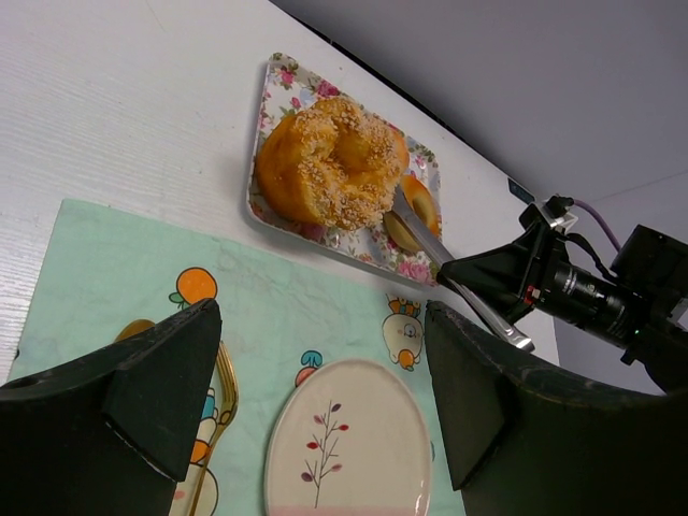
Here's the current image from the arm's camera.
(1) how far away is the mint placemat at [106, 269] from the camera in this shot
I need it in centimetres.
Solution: 31.3 centimeters from the camera.
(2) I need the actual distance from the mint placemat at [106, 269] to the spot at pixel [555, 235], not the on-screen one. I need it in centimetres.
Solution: roughly 41.8 centimeters
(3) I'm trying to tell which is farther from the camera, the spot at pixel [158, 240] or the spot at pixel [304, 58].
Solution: My answer is the spot at pixel [304, 58].
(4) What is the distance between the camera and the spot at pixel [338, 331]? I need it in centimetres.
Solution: That's 44.1 centimeters.
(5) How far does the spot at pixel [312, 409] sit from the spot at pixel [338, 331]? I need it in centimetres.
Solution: Around 8.4 centimeters, point to point.
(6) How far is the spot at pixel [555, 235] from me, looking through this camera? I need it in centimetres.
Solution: Close to 43.5 centimeters.
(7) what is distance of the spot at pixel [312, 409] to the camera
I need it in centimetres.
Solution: Somewhere near 39.3 centimeters.
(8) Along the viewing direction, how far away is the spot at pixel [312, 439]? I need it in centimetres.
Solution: Approximately 38.4 centimeters.
